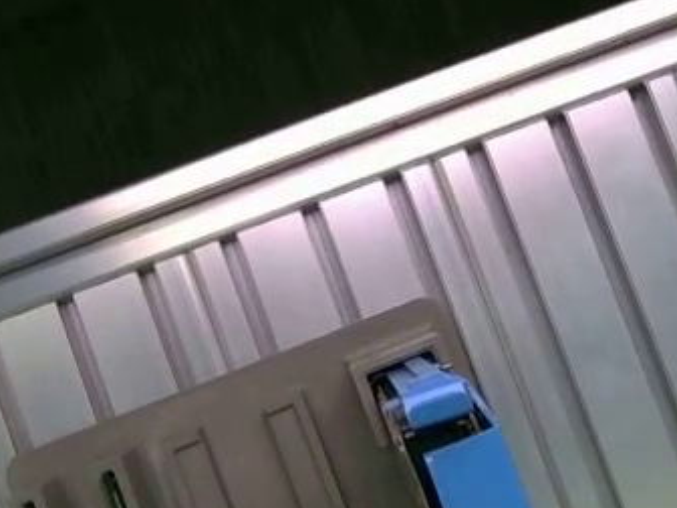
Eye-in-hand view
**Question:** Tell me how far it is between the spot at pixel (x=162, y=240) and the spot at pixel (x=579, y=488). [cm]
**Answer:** 22 cm.

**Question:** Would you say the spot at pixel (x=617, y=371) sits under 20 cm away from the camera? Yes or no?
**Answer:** No.

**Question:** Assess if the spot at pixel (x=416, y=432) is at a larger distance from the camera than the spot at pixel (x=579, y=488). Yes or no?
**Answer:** No.

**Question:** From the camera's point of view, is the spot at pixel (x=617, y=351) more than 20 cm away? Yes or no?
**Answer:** Yes.

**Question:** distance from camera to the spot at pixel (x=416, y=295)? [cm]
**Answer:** 36 cm.

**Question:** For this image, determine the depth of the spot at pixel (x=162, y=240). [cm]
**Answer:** 36 cm.

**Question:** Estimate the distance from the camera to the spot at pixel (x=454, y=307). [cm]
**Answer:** 35 cm.

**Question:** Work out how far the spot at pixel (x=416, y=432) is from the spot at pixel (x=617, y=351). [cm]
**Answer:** 18 cm.

